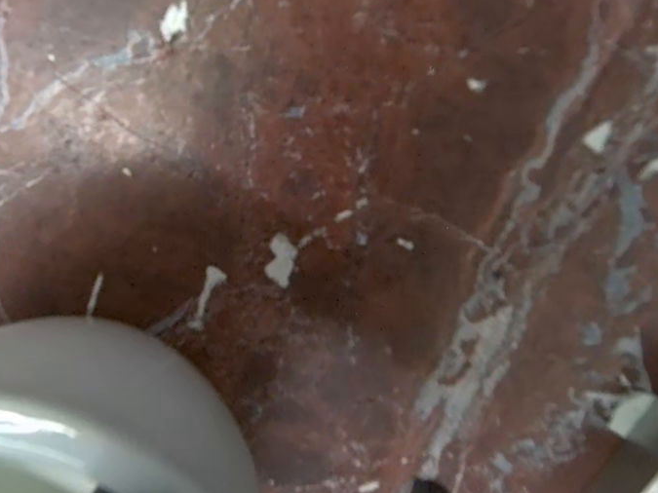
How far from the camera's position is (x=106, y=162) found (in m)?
0.103

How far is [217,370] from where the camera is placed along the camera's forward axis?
0.122 meters

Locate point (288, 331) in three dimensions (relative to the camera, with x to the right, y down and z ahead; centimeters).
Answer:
(-0.8, 1.3, 11.8)

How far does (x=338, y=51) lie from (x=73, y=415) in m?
0.058

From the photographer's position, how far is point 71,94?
0.098 meters

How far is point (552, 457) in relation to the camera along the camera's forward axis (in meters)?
0.130

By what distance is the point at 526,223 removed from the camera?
0.109 m

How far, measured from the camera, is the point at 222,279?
0.371 ft

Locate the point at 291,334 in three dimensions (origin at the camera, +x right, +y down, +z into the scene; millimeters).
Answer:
(-7, 14, 118)

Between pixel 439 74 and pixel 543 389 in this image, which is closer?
pixel 439 74

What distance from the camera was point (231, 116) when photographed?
0.100m

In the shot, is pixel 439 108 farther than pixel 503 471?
No

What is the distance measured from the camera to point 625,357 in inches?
4.73

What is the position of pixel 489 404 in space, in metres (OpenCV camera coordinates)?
(0.027, 0.025, 0.125)

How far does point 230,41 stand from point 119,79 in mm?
18

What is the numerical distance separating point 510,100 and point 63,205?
73 mm

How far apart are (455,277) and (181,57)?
56mm

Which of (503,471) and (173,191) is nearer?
(173,191)

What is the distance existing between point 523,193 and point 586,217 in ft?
0.035

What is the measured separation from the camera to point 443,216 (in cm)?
10.8

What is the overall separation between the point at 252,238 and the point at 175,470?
0.038 m
